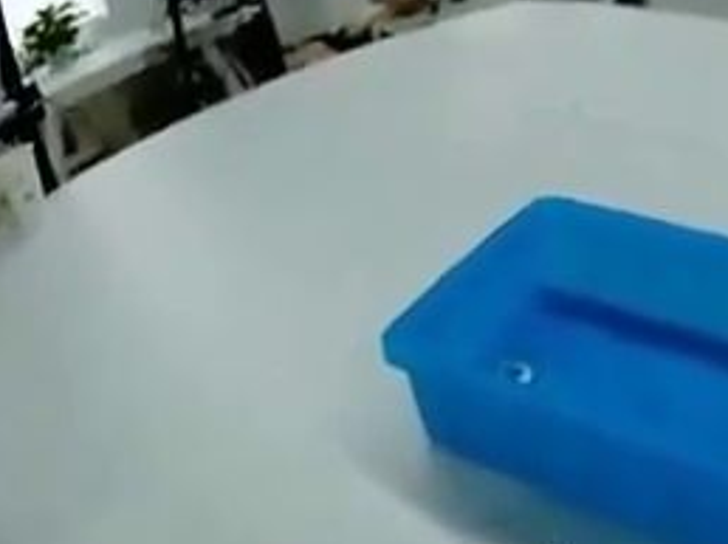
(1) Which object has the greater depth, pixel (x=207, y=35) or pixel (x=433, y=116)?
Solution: pixel (x=207, y=35)
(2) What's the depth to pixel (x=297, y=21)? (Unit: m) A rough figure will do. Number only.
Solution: 4.62
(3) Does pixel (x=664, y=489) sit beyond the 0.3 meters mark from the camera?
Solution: No.
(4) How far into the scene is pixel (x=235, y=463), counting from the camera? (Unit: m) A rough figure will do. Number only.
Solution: 0.25
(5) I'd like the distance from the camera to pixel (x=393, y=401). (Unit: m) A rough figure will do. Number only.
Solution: 0.26
